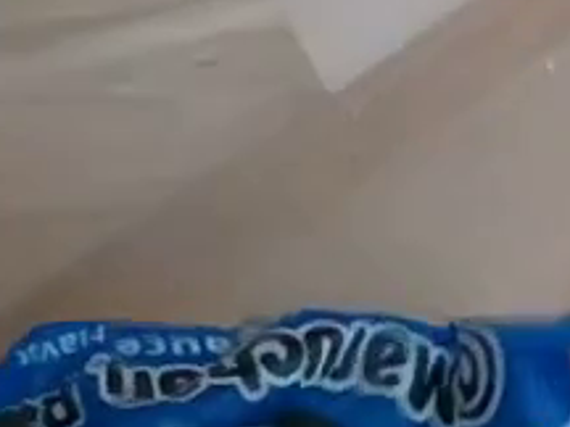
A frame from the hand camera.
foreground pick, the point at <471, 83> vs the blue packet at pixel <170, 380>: the blue packet at pixel <170, 380>
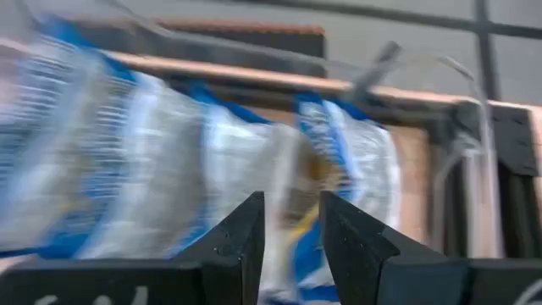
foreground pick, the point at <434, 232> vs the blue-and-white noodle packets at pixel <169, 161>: the blue-and-white noodle packets at pixel <169, 161>
